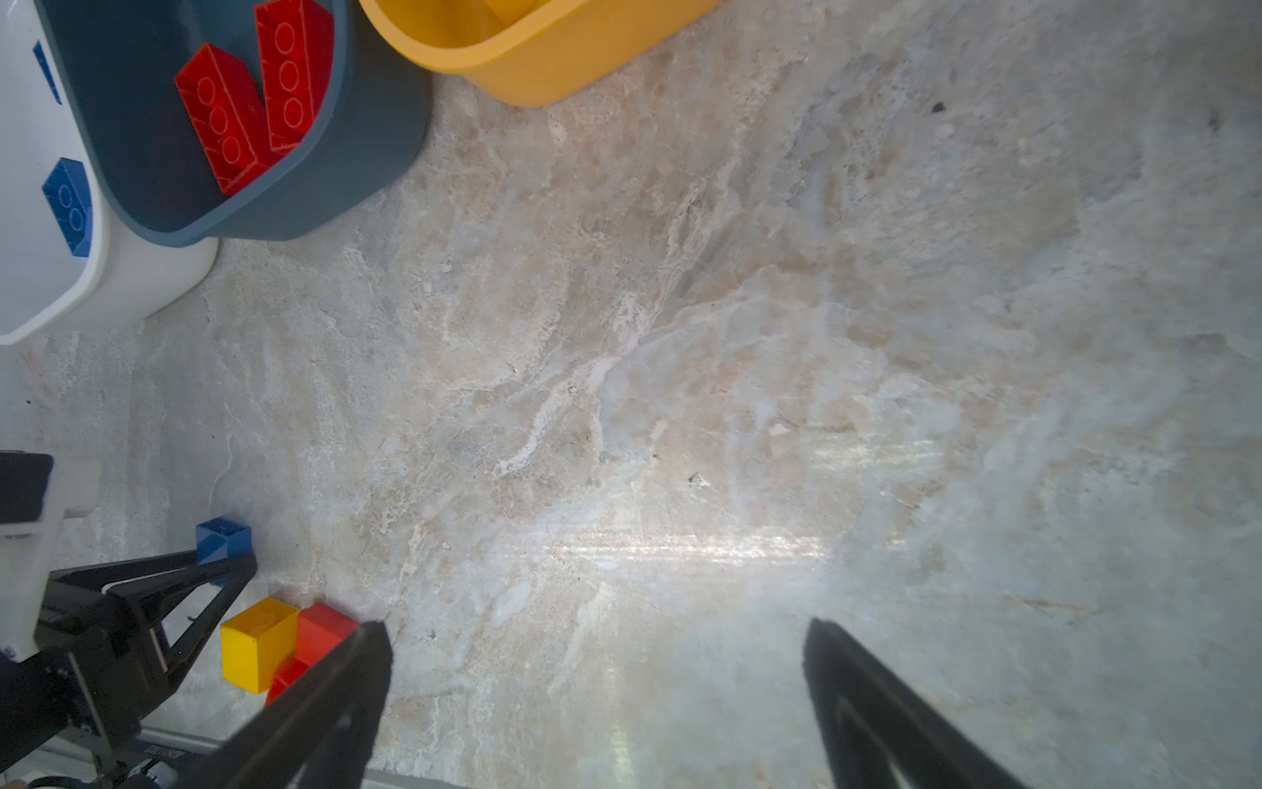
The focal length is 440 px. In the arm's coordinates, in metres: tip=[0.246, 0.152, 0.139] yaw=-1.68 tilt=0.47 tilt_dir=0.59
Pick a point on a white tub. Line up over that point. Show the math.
White tub: at (102, 288)
Spot straight below the gripper: (677, 475)
Error right in the picture ≈ -0.299 m
Error up in the picture ≈ 0.089 m
Picture right, in the arm's axes = (cos(yaw), sin(yaw)) = (cos(-1.68), sin(-1.68)) = (-0.109, -0.994)
Picture up, in the arm's axes = (-sin(yaw), cos(yaw)) = (0.994, -0.109)
Move = error right × picture right + error up × picture up = -0.299 × (-0.109, -0.994) + 0.089 × (0.994, -0.109) = (0.121, 0.288) m
Target = tip + move = (0.246, 0.152) + (0.121, 0.288) = (0.367, 0.440) m
Length of the move = √(0.121² + 0.288²) = 0.312 m
Lined up to begin with (within 0.02 m)? 0.312 ≥ 0.02, so no
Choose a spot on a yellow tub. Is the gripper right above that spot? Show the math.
Yellow tub: at (545, 56)
Spot straight below the gripper: (677, 475)
Error right in the picture ≈ -0.042 m
Error up in the picture ≈ 0.157 m
Picture right, in the arm's axes = (cos(yaw), sin(yaw)) = (cos(-1.68), sin(-1.68)) = (-0.109, -0.994)
Picture up, in the arm's axes = (-sin(yaw), cos(yaw)) = (0.994, -0.109)
Move = error right × picture right + error up × picture up = -0.042 × (-0.109, -0.994) + 0.157 × (0.994, -0.109) = (0.161, 0.025) m
Target = tip + move = (0.246, 0.152) + (0.161, 0.025) = (0.407, 0.177) m
Length of the move = √(0.161² + 0.025²) = 0.163 m
Lined up (within 0.02 m)? 0.163 ≥ 0.02, so no
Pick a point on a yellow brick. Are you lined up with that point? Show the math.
Yellow brick: at (260, 634)
Spot straight below the gripper: (677, 475)
Error right in the picture ≈ -0.259 m
Error up in the picture ≈ -0.112 m
Picture right, in the arm's axes = (cos(yaw), sin(yaw)) = (cos(-1.68), sin(-1.68)) = (-0.109, -0.994)
Picture up, in the arm's axes = (-sin(yaw), cos(yaw)) = (0.994, -0.109)
Move = error right × picture right + error up × picture up = -0.259 × (-0.109, -0.994) + (-0.112) × (0.994, -0.109) = (-0.083, 0.270) m
Target = tip + move = (0.246, 0.152) + (-0.083, 0.270) = (0.163, 0.422) m
Length of the move = √((-0.083)² + 0.270²) = 0.282 m
Lined up (within 0.02 m)? 0.282 ≥ 0.02, so no
